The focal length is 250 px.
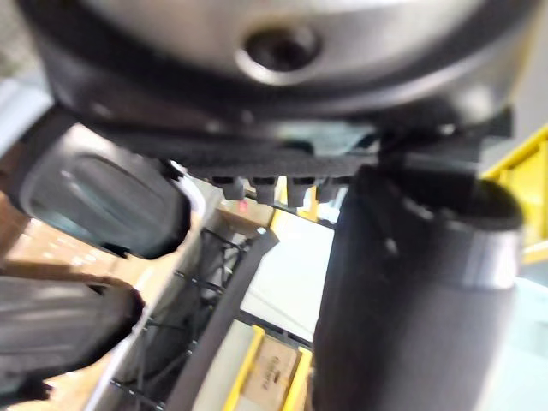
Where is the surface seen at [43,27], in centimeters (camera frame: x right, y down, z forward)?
(-3.8, -3.0, 3.8)

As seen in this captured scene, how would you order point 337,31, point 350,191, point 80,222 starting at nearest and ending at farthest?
1. point 337,31
2. point 350,191
3. point 80,222

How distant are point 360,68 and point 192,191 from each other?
1.549 feet

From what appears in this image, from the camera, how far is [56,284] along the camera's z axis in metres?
0.290

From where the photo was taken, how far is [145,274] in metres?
0.453

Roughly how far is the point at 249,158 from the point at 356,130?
2.6cm

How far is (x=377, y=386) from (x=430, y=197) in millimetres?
40

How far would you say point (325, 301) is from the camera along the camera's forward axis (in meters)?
0.068

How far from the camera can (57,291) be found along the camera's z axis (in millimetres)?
290

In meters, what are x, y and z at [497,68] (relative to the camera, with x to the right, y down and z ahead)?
(0.035, -0.025, 0.042)

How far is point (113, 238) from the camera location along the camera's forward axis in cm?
35.8

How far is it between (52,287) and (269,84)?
0.369 m

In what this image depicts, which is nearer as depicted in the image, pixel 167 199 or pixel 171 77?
pixel 171 77

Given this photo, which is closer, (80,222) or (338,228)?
(338,228)

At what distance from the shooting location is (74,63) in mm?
42

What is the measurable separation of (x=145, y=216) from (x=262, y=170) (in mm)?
370

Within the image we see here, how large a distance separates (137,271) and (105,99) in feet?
1.498

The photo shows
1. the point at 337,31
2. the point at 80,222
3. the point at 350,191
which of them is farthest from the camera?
the point at 80,222

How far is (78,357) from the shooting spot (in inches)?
13.86

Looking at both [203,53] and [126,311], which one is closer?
[203,53]

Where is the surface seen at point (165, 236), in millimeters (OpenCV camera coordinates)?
(-211, 30, 446)

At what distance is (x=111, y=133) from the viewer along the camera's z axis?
0.054 m

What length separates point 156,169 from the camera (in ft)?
1.222
